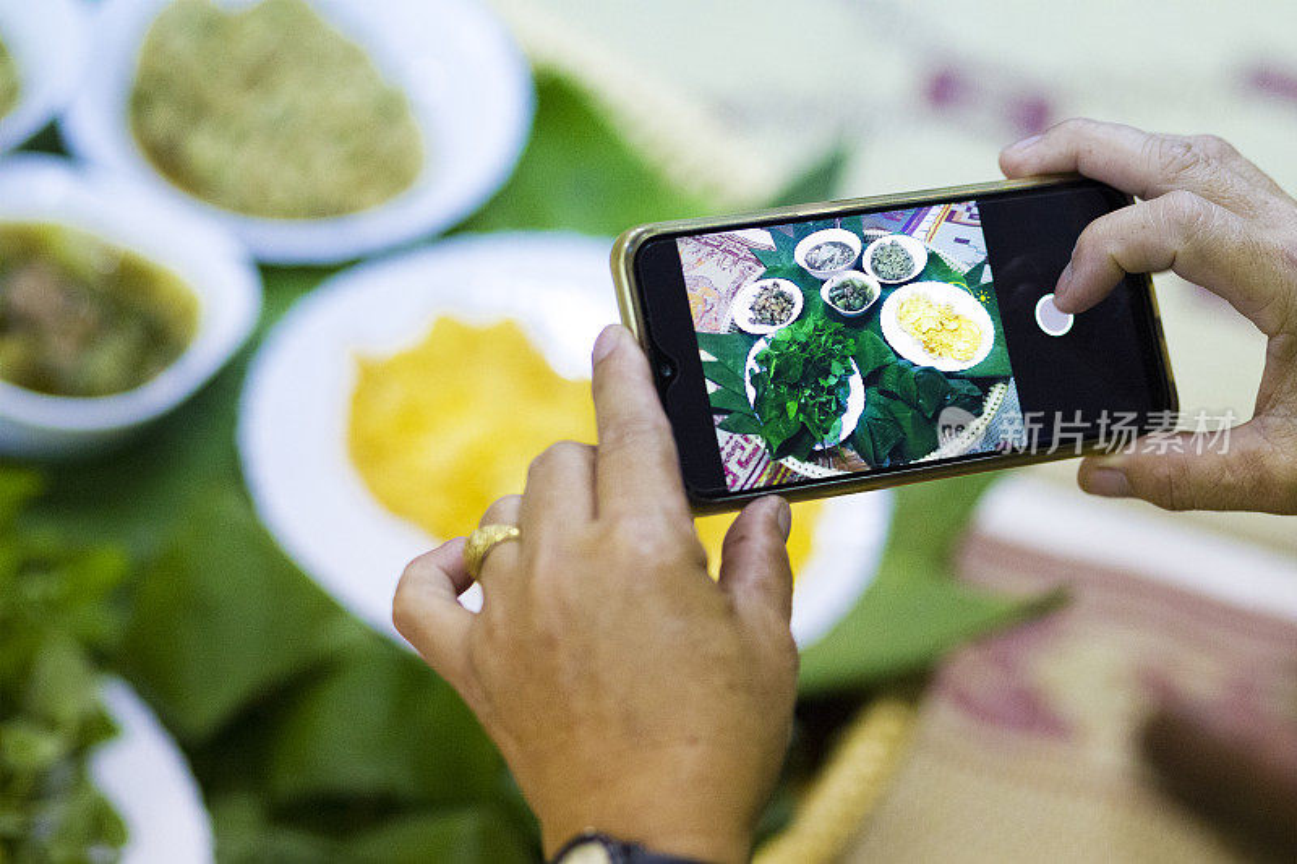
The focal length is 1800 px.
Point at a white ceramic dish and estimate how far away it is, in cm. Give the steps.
Position in the image: (394, 321)
Opposite edges: (248, 375), (886, 496)
Size in pixels = sqrt((886 - 248)^2 + (496 - 375)^2) = 649 px
Actual size: about 26.6 cm
Distance = focal length * actual size / size in pixels = 1800 * 26.6 / 649 = 73.8 cm
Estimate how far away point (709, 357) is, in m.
0.508
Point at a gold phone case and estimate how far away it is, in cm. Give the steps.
Position in the image: (816, 213)
Opposite edges: (616, 271), (1176, 407)
Size in pixels = sqrt((1176 - 616)^2 + (407 - 271)^2) = 576 px
Actual size: about 16.3 cm
Distance = focal length * actual size / size in pixels = 1800 * 16.3 / 576 = 50.9 cm
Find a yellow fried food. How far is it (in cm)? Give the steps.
Position in the image: (477, 428)
Opposite edges: (354, 396), (814, 516)
Size in pixels = sqrt((814 - 354)^2 + (516 - 396)^2) = 475 px
Actual size: about 19.8 cm
Distance = focal length * actual size / size in pixels = 1800 * 19.8 / 475 = 75.0 cm
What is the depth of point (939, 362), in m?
0.524
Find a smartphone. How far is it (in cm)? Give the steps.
Position in the image: (886, 337)
Opposite edges: (642, 342), (1158, 333)
Size in pixels = sqrt((1158 - 642)^2 + (342 - 333)^2) = 516 px
Actual size: about 15.0 cm
Distance = focal length * actual size / size in pixels = 1800 * 15.0 / 516 = 52.3 cm
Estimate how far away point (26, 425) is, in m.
0.665
